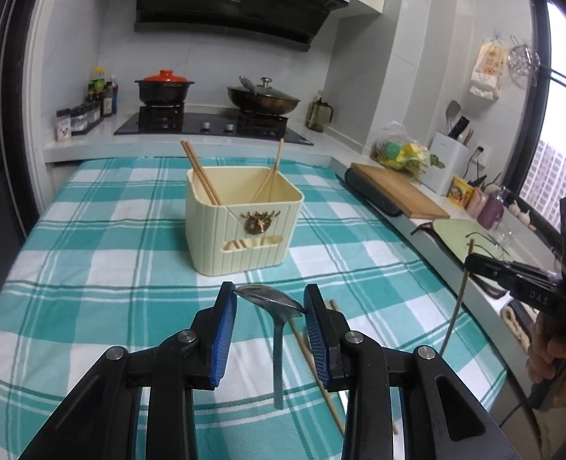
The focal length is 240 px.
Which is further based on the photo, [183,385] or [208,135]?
[208,135]

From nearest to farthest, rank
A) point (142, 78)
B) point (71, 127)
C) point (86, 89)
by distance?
point (71, 127) < point (86, 89) < point (142, 78)

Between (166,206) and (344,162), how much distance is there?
621 millimetres

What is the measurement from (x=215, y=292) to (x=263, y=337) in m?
0.10

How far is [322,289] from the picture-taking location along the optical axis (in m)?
0.38

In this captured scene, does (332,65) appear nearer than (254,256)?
No

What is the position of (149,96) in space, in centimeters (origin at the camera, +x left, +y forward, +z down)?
(49.0, 71.5, -49.9)

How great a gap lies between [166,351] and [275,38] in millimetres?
1380

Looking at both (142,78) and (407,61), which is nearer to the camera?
(407,61)

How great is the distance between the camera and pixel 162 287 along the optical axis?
30.7 cm

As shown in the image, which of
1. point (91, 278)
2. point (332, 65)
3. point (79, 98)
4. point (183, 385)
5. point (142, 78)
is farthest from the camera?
point (332, 65)

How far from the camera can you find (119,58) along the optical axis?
2.488 feet

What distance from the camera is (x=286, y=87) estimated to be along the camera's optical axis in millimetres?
1178

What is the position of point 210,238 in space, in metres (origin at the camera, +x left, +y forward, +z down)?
(0.095, 0.309, 0.011)

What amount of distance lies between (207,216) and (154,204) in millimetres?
248

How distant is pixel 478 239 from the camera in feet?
1.74

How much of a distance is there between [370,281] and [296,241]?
16.1 cm

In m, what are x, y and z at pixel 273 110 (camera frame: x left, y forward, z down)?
(0.033, 0.887, -0.471)

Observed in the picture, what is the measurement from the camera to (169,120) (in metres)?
0.79

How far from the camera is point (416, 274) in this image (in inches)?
18.72

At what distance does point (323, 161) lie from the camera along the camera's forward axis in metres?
0.86

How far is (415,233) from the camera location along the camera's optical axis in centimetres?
53.4

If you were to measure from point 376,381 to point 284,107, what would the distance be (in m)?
0.99
